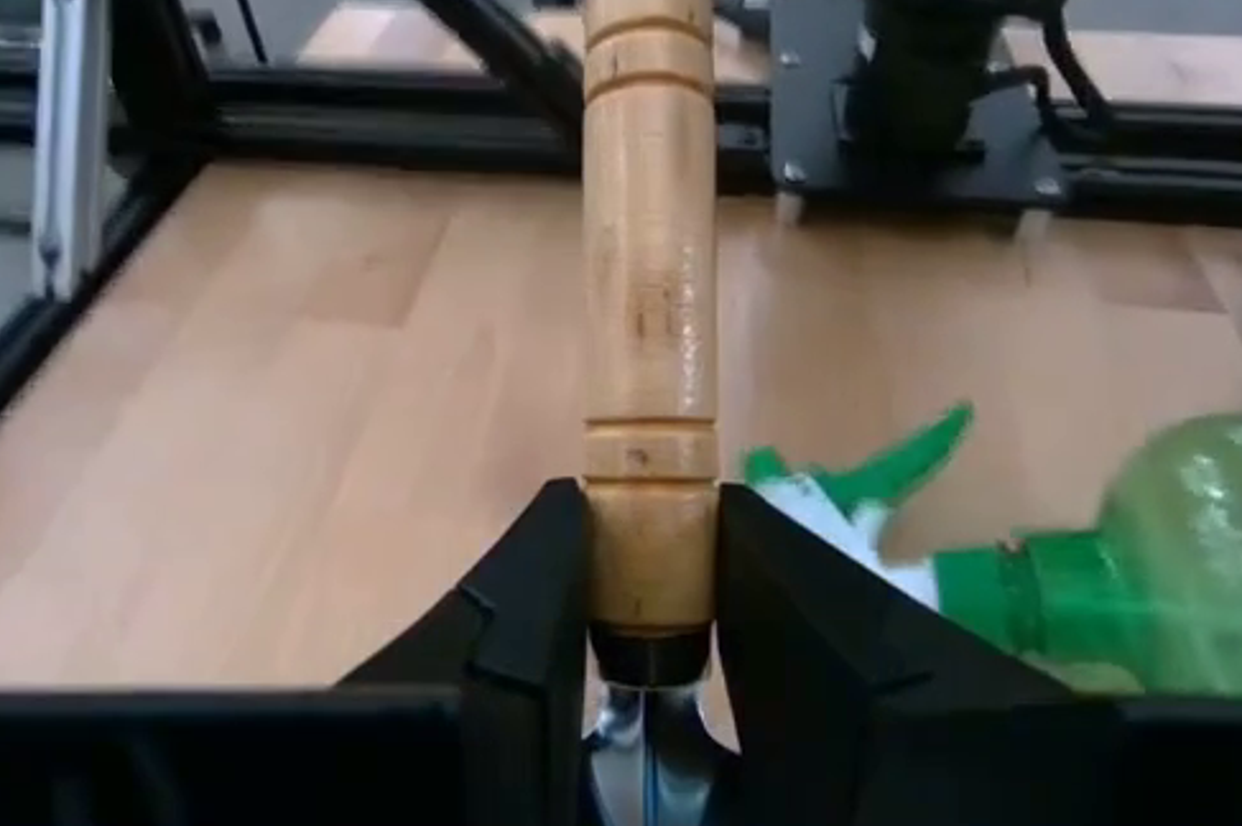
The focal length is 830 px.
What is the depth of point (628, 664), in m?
0.10
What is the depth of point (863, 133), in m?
0.38
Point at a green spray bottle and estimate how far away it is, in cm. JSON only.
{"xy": [1194, 539], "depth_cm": 18.9}
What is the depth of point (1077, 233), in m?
0.36
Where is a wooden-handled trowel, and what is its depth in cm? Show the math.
Location: (646, 233)
Endpoints: (588, 384), (715, 382)
Apparent size = √((715 - 588)² + (384 - 382)²) = 127 px
Real size ≈ 1.6 cm
Depth = focal length · real size / apparent size = 830 · 1.6 / 127 = 10.5 cm
